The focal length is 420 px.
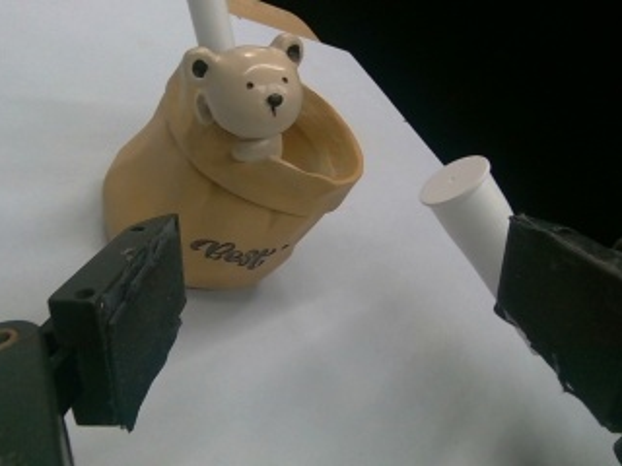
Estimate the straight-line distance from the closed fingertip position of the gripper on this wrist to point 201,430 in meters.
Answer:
0.083

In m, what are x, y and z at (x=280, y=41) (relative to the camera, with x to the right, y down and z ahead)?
(-0.009, -0.055, 0.120)

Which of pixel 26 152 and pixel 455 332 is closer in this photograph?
pixel 26 152

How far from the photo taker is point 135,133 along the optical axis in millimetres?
219

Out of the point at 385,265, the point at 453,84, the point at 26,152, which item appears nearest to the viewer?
the point at 26,152

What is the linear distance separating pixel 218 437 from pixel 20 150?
5.51 inches

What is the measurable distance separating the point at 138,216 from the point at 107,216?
19mm

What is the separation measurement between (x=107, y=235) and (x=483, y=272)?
0.490ft

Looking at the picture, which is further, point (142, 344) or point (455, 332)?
point (455, 332)

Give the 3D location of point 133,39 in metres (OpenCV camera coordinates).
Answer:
(-0.116, -0.126, 0.270)

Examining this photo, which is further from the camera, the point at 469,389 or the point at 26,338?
the point at 469,389

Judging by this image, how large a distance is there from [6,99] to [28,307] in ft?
0.341

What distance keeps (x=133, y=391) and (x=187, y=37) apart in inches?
12.07

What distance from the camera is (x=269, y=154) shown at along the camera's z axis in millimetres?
131

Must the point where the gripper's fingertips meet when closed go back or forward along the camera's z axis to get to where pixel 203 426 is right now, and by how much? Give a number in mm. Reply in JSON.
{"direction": "forward", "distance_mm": 34}

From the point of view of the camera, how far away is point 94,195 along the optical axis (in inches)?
7.04

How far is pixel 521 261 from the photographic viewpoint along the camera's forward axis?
92mm

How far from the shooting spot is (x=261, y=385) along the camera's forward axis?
17.2cm

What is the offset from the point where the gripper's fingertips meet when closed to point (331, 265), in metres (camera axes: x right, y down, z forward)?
(0.006, 0.012, 0.138)

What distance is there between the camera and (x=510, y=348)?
1.057 feet

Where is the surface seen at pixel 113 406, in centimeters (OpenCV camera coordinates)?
(-3.3, 2.9, 6.8)

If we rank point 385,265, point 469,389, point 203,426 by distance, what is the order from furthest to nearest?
point 385,265 → point 469,389 → point 203,426

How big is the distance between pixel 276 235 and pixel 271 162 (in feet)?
0.118

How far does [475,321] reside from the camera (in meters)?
0.316

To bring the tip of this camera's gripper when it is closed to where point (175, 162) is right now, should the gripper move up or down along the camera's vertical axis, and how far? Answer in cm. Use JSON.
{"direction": "up", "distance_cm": 3.1}

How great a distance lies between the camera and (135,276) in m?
0.074

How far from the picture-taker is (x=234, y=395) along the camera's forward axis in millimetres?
162
